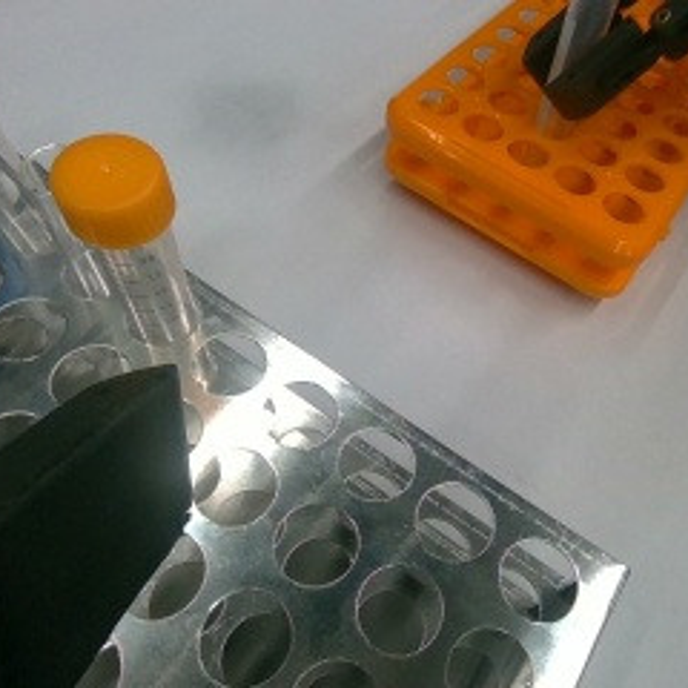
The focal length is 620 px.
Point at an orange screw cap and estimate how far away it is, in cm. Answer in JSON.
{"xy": [110, 182], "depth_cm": 11.8}
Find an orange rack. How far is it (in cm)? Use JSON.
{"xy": [574, 199], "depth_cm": 24.6}
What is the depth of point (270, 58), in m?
0.340
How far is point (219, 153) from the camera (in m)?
0.299
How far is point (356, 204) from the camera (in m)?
0.294
